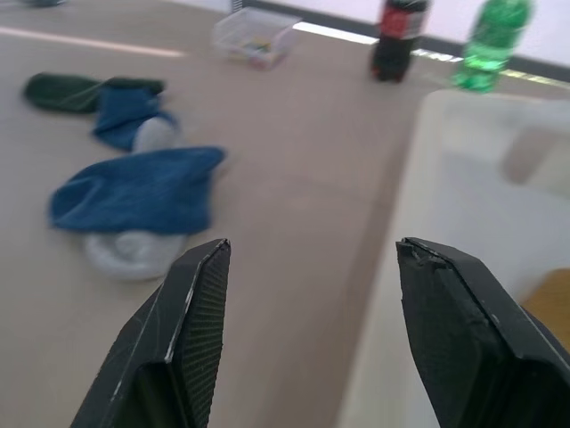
**Question:** What's the distance from my viewpoint to the spot at pixel 214,351?
1) 0.163m
2) 0.036m
3) 0.346m
4) 0.077m
**Answer:** 4

**Question:** does the spot at pixel 140,93 exceed 0.61m in distance from the camera
1) Yes
2) No
**Answer:** 2

**Question:** Let me know the depth of the spot at pixel 150,113.
1) 0.147m
2) 0.384m
3) 0.237m
**Answer:** 2

**Question:** What is the range offset of the spot at pixel 565,86 behind the spot at pixel 498,308?
1) 0.711m
2) 0.472m
**Answer:** 2

**Question:** is the spot at pixel 96,77 more distant from the lens than the spot at pixel 189,341
1) No
2) Yes
**Answer:** 2

**Question:** Using depth, how far is the spot at pixel 565,86 from the spot at pixel 96,77?
1) 1.393m
2) 0.687m
**Answer:** 2

**Question:** The spot at pixel 140,93 and the spot at pixel 498,308: distance?
1) 0.262m
2) 0.407m
**Answer:** 2

